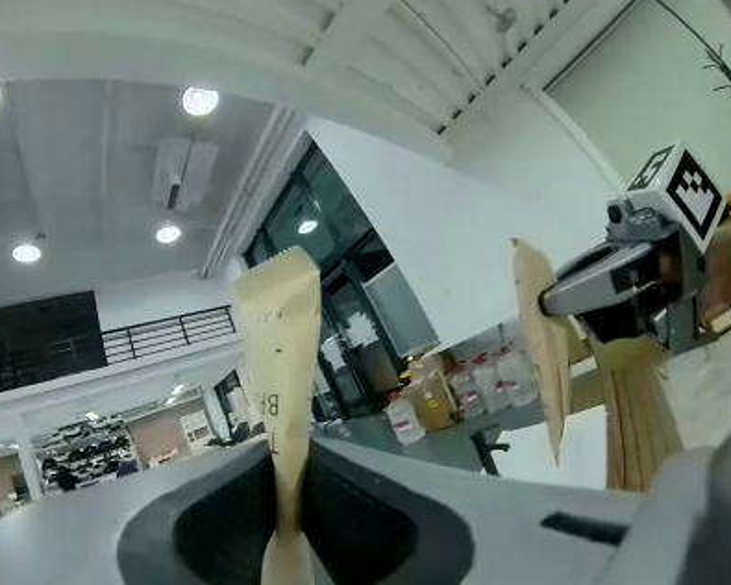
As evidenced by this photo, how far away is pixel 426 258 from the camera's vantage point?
11.573 feet

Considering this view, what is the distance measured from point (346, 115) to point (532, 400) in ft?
9.086

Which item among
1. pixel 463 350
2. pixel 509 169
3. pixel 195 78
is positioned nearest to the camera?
pixel 195 78

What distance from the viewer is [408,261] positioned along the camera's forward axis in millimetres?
3674

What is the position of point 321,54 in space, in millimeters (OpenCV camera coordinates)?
(-167, -1398, 1362)

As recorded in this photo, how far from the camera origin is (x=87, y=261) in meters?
4.417

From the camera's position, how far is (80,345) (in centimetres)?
398.9

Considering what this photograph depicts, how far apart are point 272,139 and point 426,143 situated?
9.747ft

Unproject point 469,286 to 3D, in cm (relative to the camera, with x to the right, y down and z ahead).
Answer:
(118.2, -7.6, 327.0)

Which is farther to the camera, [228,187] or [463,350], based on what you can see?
[228,187]

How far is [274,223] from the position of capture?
18.954 feet

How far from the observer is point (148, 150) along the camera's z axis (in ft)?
12.887

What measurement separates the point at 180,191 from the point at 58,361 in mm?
4769

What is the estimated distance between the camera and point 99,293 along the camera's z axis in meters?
4.562

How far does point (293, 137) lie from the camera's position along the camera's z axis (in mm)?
4370

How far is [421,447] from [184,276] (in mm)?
6899

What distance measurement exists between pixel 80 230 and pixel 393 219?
21.582 feet

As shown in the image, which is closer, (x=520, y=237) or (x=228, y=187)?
(x=520, y=237)

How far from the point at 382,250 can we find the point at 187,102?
3.617 m

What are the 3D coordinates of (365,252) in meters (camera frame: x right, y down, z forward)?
(0.010, -0.645, 4.597)

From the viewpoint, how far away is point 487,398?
2.698 m

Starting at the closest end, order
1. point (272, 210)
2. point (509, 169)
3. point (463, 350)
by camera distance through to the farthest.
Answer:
point (509, 169) → point (463, 350) → point (272, 210)

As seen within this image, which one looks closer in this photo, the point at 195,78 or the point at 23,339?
the point at 195,78
